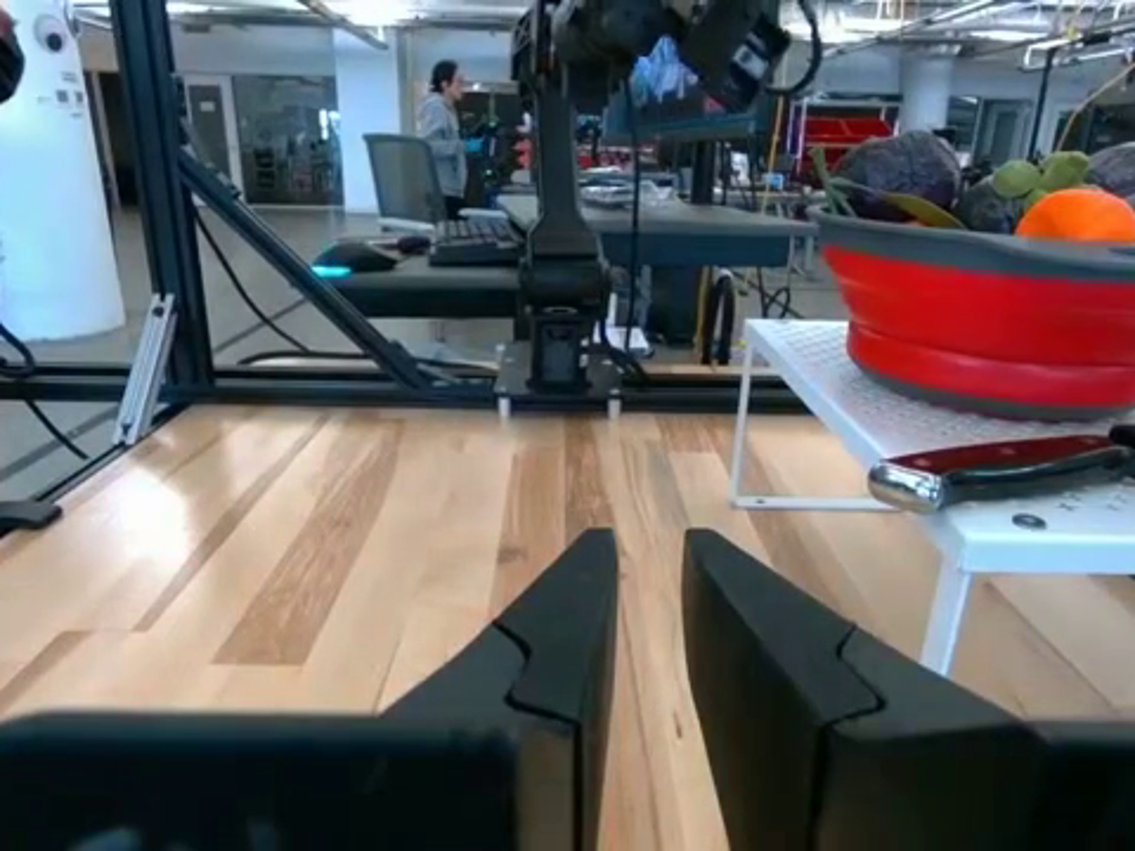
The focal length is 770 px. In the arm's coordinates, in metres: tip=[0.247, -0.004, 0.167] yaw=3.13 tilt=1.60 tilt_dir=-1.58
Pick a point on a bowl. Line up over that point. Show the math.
Bowl: at (1039, 299)
Going straight down, the gripper lands: below the picture
Gap right in the picture ≈ 0.163 m
Gap up in the picture ≈ 0.194 m
Picture right, in the arm's axes = (cos(yaw), sin(yaw)) = (cos(3.13), sin(3.13)) = (-1.000, 0.012)
Picture up, in the arm's axes = (-sin(yaw), cos(yaw)) = (-0.012, -1.000)
Move = gap right × picture right + gap up × picture up = 0.163 × (-1.000, 0.012) + 0.194 × (-0.012, -1.000) = (-0.165, -0.192) m
New position = tip + move = (0.247, -0.004) + (-0.165, -0.192) = (0.082, -0.196) m
Length of the move = √((-0.165)² + (-0.192)²) = 0.253 m
Already lined up (within 0.02 m)? 0.253 ≥ 0.02, so no
